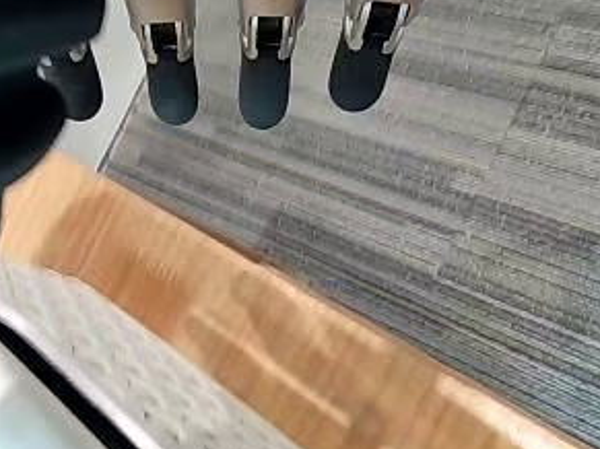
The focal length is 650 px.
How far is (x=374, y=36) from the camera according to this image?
16.3cm

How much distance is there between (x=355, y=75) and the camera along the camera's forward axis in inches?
7.12

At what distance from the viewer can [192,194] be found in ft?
2.459

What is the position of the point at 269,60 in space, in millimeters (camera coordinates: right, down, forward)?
(-8, -40, 164)

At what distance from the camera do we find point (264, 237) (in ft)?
2.279

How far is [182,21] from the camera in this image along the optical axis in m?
0.145

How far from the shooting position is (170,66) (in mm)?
162

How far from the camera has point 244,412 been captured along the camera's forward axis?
0.566 feet

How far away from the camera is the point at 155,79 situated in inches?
6.58

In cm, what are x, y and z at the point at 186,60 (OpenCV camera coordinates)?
(-2.9, -4.1, 16.3)

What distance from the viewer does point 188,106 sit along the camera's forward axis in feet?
0.599
